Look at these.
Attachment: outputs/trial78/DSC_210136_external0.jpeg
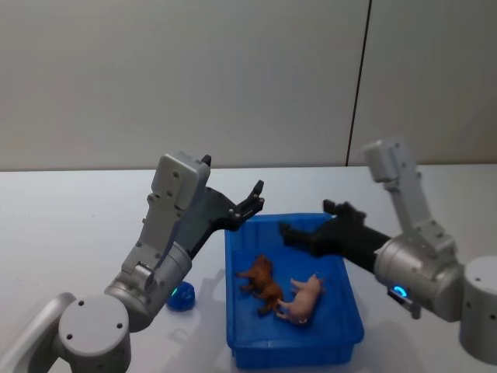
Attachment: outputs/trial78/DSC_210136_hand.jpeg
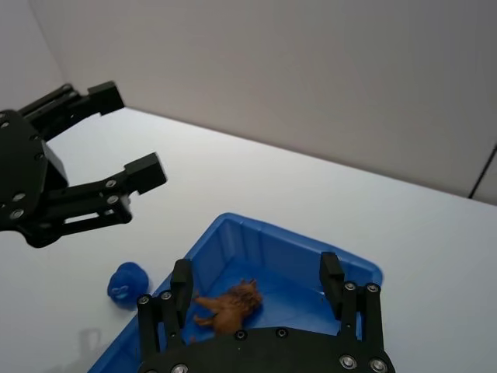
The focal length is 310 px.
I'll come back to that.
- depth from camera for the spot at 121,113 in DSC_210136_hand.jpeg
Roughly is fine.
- 71 cm
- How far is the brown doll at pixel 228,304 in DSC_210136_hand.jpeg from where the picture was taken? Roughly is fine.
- 31 cm
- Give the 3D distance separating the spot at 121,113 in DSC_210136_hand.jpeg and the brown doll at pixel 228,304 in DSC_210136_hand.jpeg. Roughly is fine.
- 56 cm
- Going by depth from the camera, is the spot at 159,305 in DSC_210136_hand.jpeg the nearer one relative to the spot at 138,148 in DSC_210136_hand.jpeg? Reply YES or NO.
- YES
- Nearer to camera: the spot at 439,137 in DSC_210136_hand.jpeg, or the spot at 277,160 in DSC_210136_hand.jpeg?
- the spot at 439,137 in DSC_210136_hand.jpeg
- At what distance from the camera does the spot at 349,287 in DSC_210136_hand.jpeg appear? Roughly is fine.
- 15 cm
